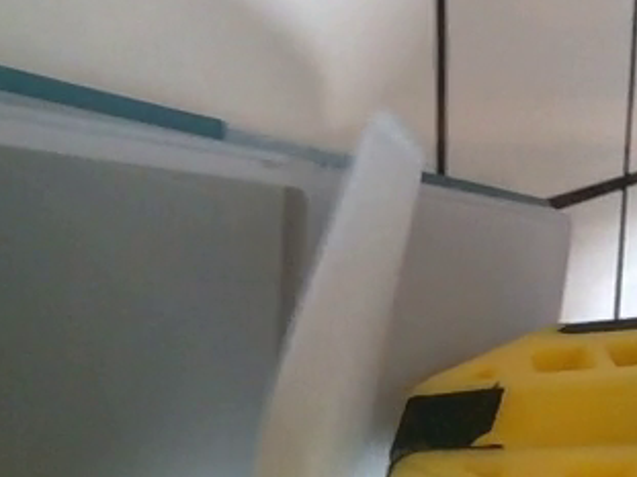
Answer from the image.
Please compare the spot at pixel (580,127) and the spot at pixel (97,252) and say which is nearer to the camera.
The spot at pixel (97,252).
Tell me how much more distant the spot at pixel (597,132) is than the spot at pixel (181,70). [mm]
108 mm.
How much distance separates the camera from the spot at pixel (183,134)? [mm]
99 mm.
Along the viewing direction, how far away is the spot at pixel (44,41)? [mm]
94 mm.
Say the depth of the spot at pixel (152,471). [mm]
99 mm.
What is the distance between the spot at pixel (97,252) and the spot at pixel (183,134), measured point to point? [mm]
19 mm.
